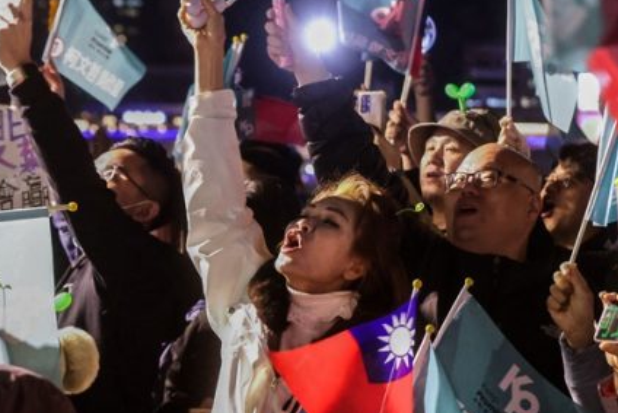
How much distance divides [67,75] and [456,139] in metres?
2.16

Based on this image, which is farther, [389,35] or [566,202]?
[389,35]

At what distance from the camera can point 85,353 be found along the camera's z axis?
4050 mm

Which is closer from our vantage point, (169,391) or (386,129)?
(169,391)

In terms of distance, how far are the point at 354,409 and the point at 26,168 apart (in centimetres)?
160

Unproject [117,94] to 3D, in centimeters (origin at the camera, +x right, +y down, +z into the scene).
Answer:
(-97, -57, 693)

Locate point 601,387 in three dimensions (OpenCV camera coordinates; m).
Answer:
(0.82, 0.51, 3.83)

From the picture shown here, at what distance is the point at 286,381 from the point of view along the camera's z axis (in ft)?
12.7

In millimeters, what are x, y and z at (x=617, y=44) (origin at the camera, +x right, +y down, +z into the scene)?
(503, -264, 2242)

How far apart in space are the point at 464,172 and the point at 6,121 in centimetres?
164

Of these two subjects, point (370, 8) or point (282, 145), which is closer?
point (282, 145)

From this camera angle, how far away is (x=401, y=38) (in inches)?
309

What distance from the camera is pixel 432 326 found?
162 inches

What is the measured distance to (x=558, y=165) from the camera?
6.06 m

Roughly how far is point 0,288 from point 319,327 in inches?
38.1

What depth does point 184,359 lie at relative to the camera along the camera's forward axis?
15.7ft

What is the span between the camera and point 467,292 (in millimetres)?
4101

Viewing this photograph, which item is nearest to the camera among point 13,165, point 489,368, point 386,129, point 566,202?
point 489,368

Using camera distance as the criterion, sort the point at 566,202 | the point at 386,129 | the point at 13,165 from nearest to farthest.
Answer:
the point at 13,165
the point at 566,202
the point at 386,129

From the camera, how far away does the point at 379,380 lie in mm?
3921

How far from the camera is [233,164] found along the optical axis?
412cm

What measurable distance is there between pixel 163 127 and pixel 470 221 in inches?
969

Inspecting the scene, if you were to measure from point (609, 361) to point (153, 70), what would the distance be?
48.4 m
